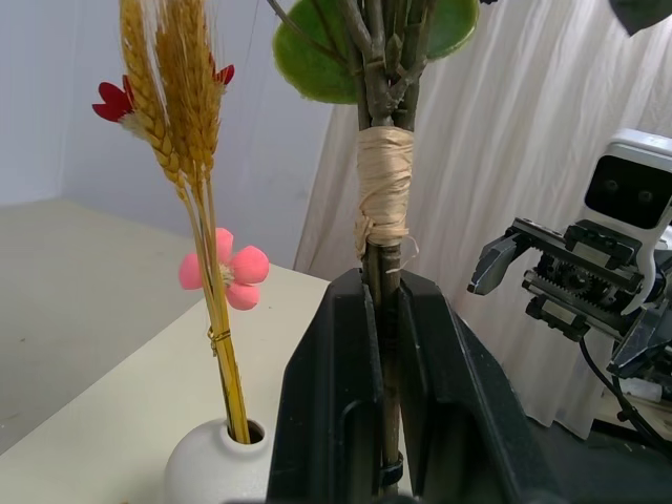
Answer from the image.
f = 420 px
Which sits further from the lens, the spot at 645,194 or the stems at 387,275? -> The spot at 645,194.
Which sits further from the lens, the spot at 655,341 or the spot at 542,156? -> The spot at 542,156.
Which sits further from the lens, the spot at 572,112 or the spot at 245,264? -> The spot at 572,112.
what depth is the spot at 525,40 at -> 116 cm.
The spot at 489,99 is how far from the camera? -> 122 cm.
